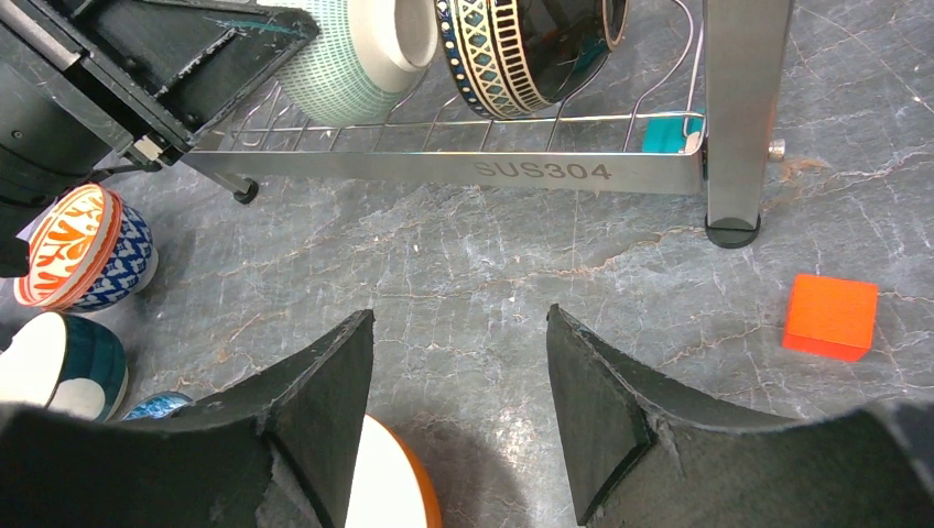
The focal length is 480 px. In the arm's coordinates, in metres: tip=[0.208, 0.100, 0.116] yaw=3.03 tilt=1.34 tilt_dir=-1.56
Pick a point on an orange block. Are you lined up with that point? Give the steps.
Orange block: at (832, 317)
Going straight down, the gripper lands at: (560, 380)
Gap right in the picture ≈ 0.112 m
Gap up in the picture ≈ 0.008 m
Picture right, in the arm's axes = (cos(yaw), sin(yaw)) = (cos(3.03), sin(3.03)) = (-0.994, 0.111)
Picture up, in the arm's axes = (-sin(yaw), cos(yaw)) = (-0.111, -0.994)
Move = gap right × picture right + gap up × picture up = 0.112 × (-0.994, 0.111) + 0.008 × (-0.111, -0.994) = (-0.112, 0.004) m
Target = tip + move = (0.208, 0.100) + (-0.112, 0.004) = (0.096, 0.104) m
Distance to move = √((-0.112)² + 0.004²) = 0.112 m
Lined up (within 0.02 m)? 0.112 ≥ 0.02, so no
